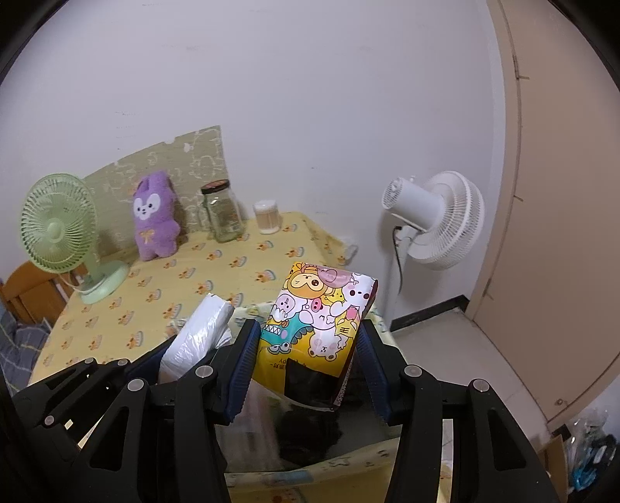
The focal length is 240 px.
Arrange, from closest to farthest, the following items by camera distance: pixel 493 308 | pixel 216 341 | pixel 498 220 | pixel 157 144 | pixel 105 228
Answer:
pixel 216 341, pixel 157 144, pixel 105 228, pixel 498 220, pixel 493 308

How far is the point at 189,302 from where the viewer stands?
0.380m

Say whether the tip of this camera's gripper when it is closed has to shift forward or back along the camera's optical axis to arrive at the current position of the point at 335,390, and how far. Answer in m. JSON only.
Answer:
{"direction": "back", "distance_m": 0.030}

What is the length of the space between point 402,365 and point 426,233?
1.937 ft

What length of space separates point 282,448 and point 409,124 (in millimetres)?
795

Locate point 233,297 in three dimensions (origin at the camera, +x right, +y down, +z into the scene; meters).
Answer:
(-0.123, 0.054, 0.379)

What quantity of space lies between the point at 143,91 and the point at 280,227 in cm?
54.8

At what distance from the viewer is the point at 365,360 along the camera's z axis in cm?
9.5

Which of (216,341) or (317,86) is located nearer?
(216,341)

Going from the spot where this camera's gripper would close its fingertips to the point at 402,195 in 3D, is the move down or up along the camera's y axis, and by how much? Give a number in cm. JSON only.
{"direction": "up", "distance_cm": 20.4}

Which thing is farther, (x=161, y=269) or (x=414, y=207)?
(x=414, y=207)

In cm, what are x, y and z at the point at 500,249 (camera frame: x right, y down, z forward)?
(86.4, -7.0, 81.5)

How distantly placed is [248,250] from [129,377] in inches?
16.96

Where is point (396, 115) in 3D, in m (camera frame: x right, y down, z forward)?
(0.260, -0.445, 0.569)

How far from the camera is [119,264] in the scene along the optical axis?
1.636 ft

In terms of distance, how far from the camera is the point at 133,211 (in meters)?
0.489

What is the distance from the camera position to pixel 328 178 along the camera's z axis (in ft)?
2.109

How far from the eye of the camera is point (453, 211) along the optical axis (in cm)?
50.6

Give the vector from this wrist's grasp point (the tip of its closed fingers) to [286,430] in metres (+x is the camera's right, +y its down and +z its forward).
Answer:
(-0.018, 0.090, 0.021)

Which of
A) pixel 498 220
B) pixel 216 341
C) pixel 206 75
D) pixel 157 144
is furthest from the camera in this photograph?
pixel 498 220

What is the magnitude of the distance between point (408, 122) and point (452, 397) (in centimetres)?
75.7

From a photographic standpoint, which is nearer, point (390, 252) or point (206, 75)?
point (206, 75)

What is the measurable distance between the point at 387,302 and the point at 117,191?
1.042 m

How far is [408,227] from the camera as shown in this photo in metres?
0.599

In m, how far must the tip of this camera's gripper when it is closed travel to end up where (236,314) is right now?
0.105

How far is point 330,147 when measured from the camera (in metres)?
0.598

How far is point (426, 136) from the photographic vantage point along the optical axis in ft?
2.026
